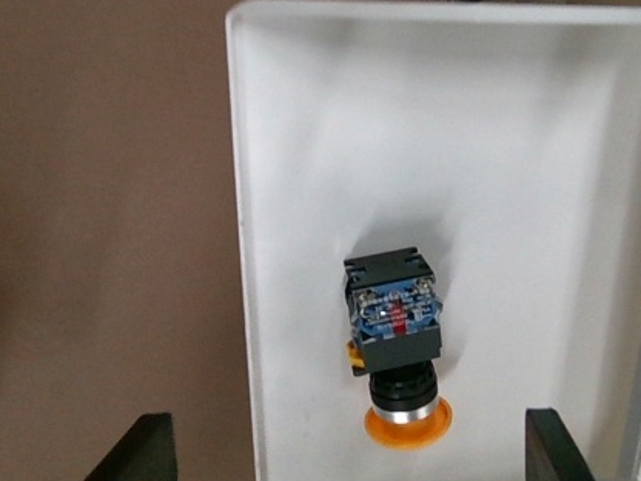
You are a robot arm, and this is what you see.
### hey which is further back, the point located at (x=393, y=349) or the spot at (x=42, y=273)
spot at (x=42, y=273)

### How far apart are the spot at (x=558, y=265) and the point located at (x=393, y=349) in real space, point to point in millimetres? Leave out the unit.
94

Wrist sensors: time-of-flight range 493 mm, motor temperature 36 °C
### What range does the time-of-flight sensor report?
The time-of-flight sensor reports 493 mm.

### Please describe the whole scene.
A white, shallow-sided tray is seen from above against a brown surface. Inside it lies a single switch-like part with a dark and blue body, a silver ring and a round orange end. Two dark gripper fingers show at the bottom edge of the view.

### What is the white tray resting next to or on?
A plain brown surface

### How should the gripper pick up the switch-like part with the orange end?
Grip it gently by the sides of its dark rectangular body, keeping pressure off the orange end and the exposed metal contacts.

